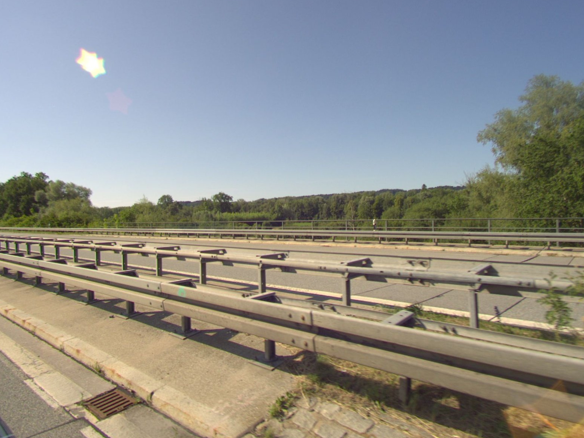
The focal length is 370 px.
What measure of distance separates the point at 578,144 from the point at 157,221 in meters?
45.3

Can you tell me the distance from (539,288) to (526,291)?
0.11 metres

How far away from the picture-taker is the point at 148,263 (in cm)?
1084

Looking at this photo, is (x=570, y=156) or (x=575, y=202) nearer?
(x=575, y=202)

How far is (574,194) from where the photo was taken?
19430 mm

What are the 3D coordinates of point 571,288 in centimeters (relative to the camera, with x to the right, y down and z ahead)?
(206, 50, 288)

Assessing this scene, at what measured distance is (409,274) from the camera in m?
3.78

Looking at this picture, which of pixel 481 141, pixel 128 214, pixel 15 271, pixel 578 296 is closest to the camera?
pixel 578 296

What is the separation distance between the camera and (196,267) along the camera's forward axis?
998cm

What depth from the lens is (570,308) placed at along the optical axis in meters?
2.71

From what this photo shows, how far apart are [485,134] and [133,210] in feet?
140

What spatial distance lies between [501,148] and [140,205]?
4251cm

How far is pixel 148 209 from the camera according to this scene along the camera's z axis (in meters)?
50.7

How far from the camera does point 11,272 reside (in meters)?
9.66

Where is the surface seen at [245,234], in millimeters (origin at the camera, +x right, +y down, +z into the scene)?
(-3026, 976, 23796)

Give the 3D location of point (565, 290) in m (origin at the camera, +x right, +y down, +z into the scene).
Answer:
(2.33, 0.60, 3.33)

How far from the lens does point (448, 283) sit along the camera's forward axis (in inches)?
155

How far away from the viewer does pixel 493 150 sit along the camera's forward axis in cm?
3501

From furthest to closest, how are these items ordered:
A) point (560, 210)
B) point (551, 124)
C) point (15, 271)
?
point (551, 124) → point (560, 210) → point (15, 271)

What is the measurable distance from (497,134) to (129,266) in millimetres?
36316

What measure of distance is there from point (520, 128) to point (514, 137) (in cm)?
105

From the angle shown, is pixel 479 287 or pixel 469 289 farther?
pixel 479 287

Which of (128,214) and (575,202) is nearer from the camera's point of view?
(575,202)
